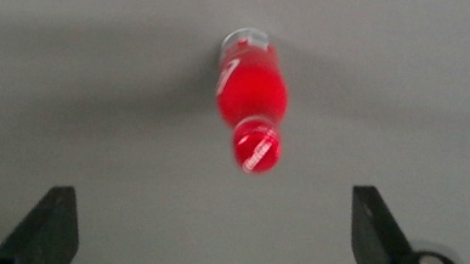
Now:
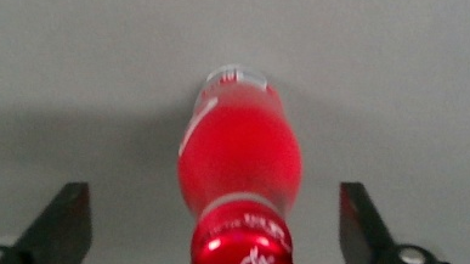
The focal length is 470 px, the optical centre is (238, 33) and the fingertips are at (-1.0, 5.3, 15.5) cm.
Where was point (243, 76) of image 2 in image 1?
[252, 38]
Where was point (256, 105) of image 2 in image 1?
[259, 62]
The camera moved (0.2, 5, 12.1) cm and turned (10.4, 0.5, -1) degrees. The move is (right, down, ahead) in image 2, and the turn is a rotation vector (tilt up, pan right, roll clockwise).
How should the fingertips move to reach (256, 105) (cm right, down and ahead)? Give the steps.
In image 1: (259, 62)
Lens distortion: small
Corrected for the turn = (259, 62) rotated by (-10.4, -0.5, 1) degrees = (254, 150)
Parallax in y = 150 − 105 = 45 px
Pixels from centre = 150 − 33 = 117 px
Depth = (focal length × move down − pixels from centre × move ahead) ÷ parallax = (470 × 5 − 117 × 12.1) ÷ 45 = (2350 − 1415.7) ÷ 45 = 934.3 ÷ 45 = 20.8 cm
Right of the camera = (x − centre x) × depth ÷ focal length = (256 − 238) × 20.8 ÷ 470 = 0.8 cm
Down from the camera = (y − centre y) × depth ÷ focal length = (105 − 33) × 20.8 ÷ 470 = 3.2 cm
Offset = (right, down, depth) − fingertips = (0.8, 3.2, 20.8) − (-1.0, 5.3, 15.5) = (1.8, -2.1, 5.3) cm
Between the fingers? no
